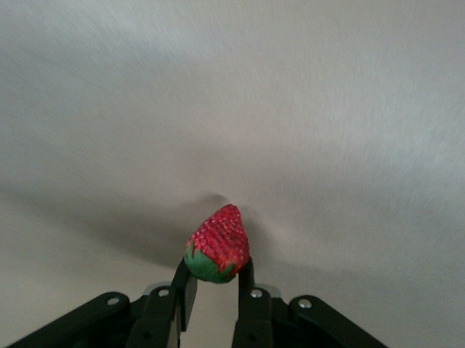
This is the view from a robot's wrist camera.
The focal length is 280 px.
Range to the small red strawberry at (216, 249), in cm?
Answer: Estimated at 12.7cm.
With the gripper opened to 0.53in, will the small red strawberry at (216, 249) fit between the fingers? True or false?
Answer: false
